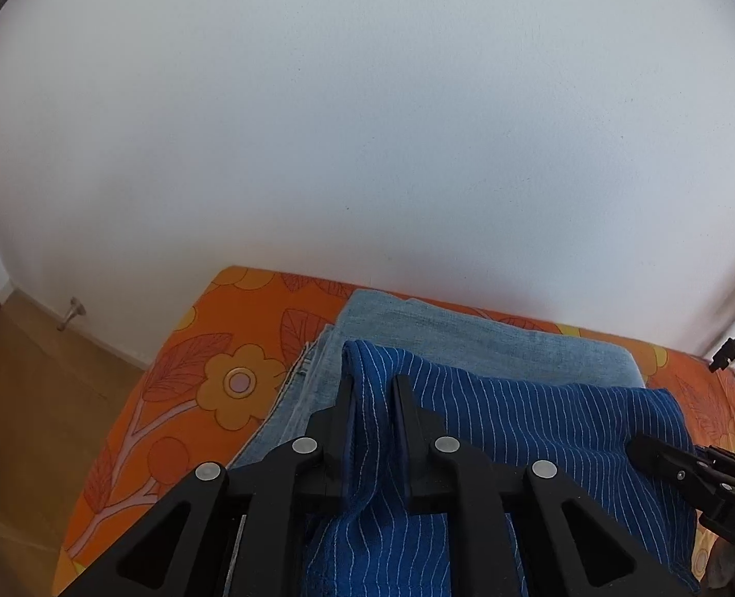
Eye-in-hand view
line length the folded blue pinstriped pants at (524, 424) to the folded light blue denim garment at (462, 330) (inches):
2.8
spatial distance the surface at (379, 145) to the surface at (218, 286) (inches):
7.2
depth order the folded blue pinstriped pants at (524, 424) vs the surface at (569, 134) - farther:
surface at (569, 134)
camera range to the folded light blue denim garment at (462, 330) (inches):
7.1
